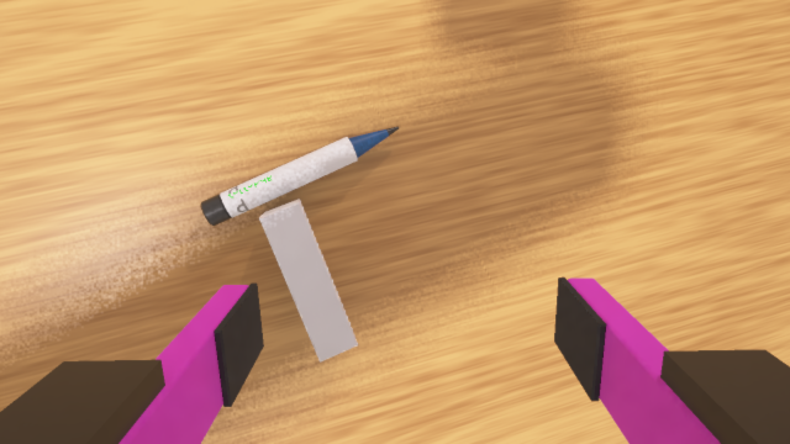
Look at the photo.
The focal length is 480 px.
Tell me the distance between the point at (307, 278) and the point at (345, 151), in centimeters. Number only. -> 7
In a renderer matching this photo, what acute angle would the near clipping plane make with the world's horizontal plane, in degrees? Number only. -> 12
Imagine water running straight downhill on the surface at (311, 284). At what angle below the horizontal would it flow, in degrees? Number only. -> 0
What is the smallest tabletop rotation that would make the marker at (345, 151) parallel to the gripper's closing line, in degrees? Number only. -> 23
